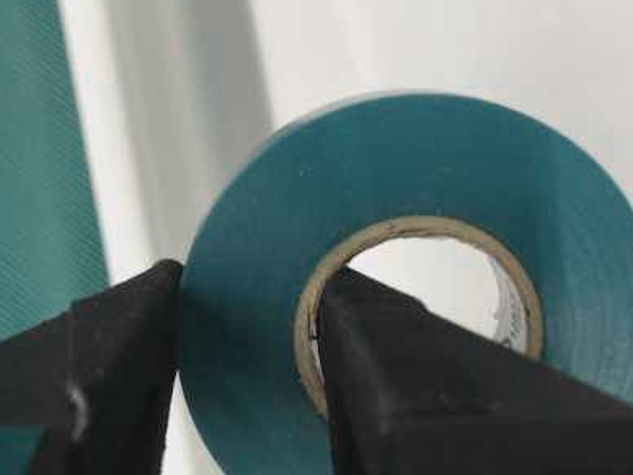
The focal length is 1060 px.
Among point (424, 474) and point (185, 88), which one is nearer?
point (424, 474)

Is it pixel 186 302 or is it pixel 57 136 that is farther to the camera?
pixel 57 136

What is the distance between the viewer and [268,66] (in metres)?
0.253

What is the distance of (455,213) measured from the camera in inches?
6.06

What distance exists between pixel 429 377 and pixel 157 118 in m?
0.138

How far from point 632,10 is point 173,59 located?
0.111 meters

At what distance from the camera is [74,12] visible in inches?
8.18

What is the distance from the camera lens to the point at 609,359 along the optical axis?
153 millimetres

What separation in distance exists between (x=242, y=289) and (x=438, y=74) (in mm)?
119

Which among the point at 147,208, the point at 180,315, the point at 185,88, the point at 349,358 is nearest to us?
the point at 349,358

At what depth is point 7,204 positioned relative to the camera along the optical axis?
0.247 meters

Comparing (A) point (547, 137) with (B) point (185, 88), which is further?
(B) point (185, 88)

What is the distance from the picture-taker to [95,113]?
0.678 feet

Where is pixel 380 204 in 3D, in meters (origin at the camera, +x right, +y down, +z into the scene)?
(0.009, -0.005, 0.153)

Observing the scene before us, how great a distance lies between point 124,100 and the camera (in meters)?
0.207

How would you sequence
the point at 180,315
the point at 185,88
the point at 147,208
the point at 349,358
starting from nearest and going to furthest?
the point at 349,358
the point at 180,315
the point at 147,208
the point at 185,88

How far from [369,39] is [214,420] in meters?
0.127

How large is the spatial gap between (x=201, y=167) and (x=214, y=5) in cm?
4.0

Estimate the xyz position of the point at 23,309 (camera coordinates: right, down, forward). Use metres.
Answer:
(-0.069, 0.017, 0.245)

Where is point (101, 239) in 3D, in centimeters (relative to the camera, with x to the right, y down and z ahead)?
(-5.1, 0.0, 24.8)

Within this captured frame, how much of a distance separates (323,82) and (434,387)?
16.3 cm

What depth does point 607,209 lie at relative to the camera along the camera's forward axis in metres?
0.155

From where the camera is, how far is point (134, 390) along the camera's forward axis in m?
0.119
